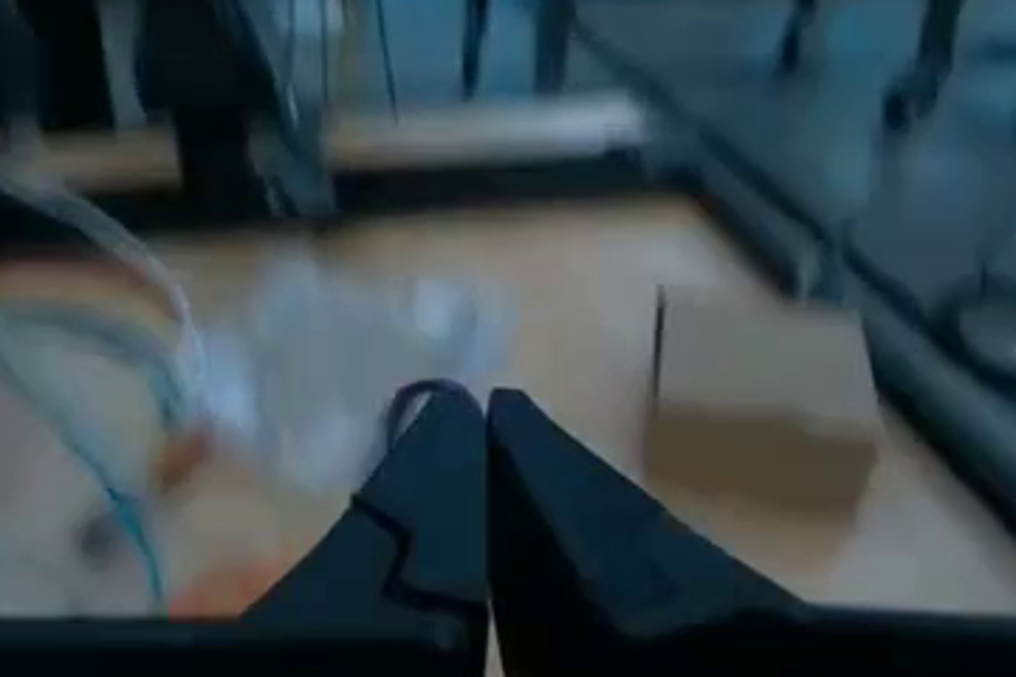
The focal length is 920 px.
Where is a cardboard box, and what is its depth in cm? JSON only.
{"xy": [763, 410], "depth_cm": 43.6}
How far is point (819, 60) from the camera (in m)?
3.268
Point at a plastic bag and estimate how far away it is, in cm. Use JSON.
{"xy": [337, 339], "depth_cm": 56.0}
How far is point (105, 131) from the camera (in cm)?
96.5
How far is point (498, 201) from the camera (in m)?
0.715
